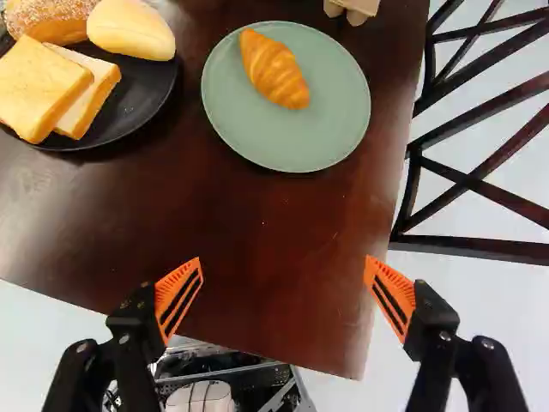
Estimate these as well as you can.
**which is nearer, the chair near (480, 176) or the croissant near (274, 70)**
the croissant

